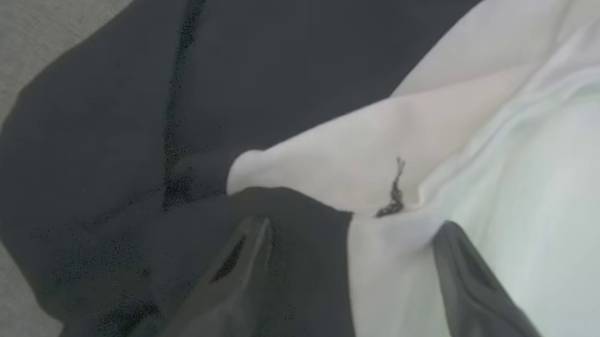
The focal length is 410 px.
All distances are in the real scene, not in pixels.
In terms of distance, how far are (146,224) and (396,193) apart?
3.02 inches

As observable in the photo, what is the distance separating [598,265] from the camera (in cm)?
11.1

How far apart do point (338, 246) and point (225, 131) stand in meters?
0.062

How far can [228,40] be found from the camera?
0.161m

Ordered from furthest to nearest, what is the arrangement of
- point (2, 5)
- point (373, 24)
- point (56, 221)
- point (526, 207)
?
point (2, 5) > point (373, 24) > point (56, 221) > point (526, 207)

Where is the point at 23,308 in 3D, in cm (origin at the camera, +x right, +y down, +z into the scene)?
(-10.0, 5.1, 15.5)

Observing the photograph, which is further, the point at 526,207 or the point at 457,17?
the point at 457,17

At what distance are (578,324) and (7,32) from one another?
24.0 centimetres

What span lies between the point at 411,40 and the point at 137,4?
0.104 metres

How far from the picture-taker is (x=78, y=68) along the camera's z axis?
0.153 m

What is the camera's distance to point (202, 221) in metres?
0.124

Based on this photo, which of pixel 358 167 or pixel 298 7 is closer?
pixel 358 167

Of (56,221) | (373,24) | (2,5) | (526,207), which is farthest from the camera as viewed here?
(2,5)

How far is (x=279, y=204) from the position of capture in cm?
12.2

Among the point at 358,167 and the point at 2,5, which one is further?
the point at 2,5

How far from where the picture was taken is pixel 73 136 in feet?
0.468

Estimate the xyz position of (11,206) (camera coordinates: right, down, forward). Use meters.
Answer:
(-0.092, 0.012, 0.139)

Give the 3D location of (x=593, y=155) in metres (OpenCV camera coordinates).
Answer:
(0.086, -0.004, 0.114)

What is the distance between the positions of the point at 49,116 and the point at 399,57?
12.3 centimetres

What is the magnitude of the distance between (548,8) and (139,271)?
0.535ft

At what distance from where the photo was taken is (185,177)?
13.7cm

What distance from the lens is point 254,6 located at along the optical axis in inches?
6.51

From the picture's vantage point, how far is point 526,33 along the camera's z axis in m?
0.141
